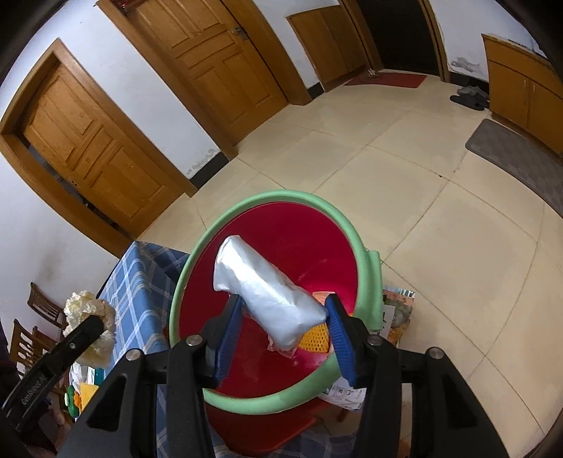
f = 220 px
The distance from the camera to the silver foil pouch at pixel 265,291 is 11.1 cm.
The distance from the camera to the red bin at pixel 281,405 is 12.8 cm.
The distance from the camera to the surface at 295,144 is 136.9 cm.
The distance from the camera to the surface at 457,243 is 56.9 cm.
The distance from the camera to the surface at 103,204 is 149.9 cm.
